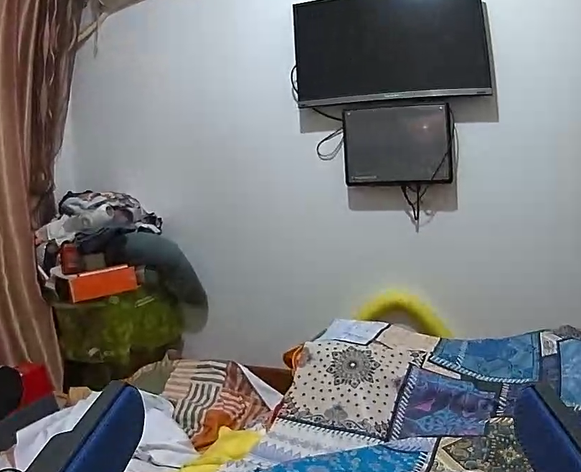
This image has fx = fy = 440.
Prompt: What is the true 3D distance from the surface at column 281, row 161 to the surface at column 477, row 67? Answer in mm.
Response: About 856 millimetres.

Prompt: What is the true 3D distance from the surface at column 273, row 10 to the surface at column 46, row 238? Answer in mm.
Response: About 1454 millimetres.

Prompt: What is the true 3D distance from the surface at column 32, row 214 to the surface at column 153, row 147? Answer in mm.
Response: About 723 millimetres.

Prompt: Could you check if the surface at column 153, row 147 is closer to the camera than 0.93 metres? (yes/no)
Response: No.

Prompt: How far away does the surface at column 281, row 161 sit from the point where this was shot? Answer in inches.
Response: About 70.9 inches.

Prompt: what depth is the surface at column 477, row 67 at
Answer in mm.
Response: About 1400 millimetres.

